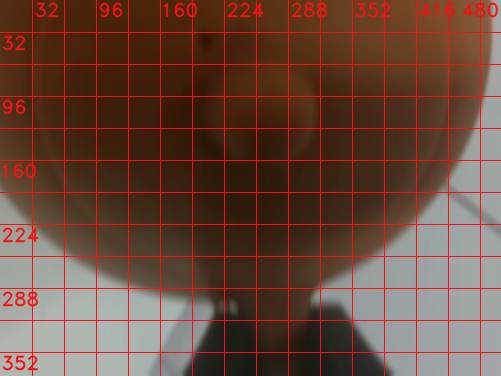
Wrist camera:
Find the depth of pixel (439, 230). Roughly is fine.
20 in
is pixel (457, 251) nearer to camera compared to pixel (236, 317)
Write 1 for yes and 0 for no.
0
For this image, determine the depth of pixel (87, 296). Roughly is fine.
17 in
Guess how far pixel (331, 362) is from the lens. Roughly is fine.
4 in
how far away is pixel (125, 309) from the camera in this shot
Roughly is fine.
20 in
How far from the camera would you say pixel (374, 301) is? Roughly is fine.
22 in
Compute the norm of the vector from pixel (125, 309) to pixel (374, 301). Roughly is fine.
8 in
